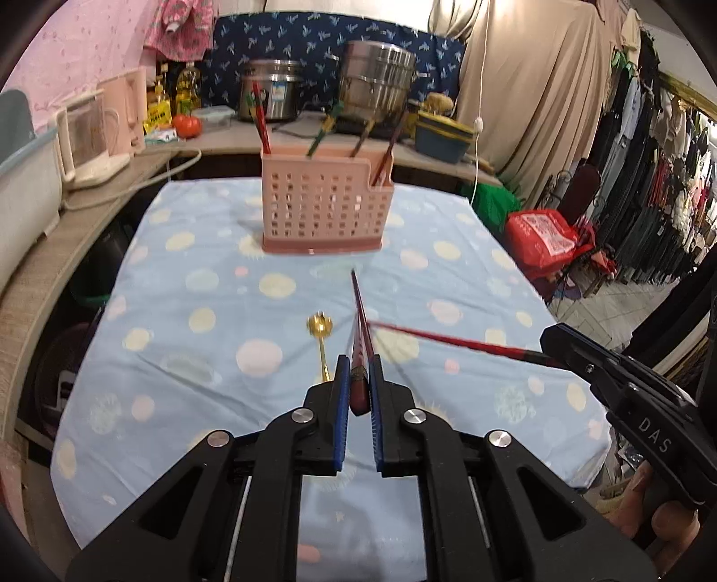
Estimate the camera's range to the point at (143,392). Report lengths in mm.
202 millimetres
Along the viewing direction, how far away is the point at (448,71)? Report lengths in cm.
92.9 centimetres
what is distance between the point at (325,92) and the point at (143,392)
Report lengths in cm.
134.4 centimetres
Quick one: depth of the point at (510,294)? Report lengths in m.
0.419 metres
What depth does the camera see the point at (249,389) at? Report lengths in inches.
9.4 inches
